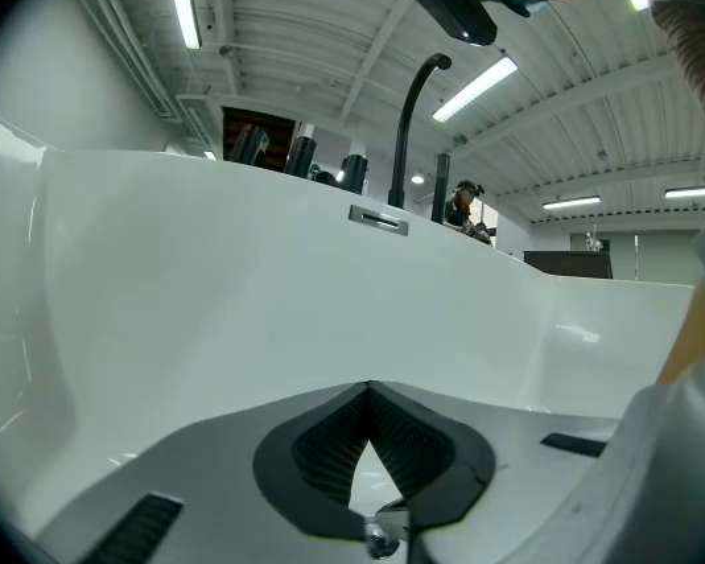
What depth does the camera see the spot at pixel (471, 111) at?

76.6 inches, roughly.

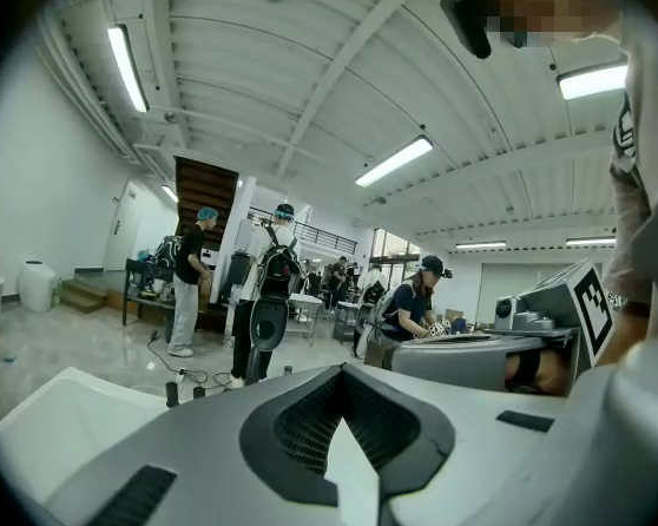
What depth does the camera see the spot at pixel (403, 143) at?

74.0 inches, roughly.

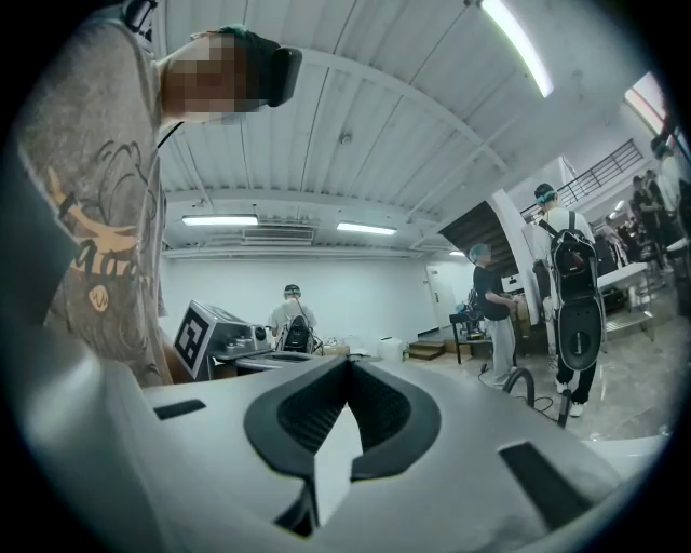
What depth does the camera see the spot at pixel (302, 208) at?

102.9 inches, roughly.

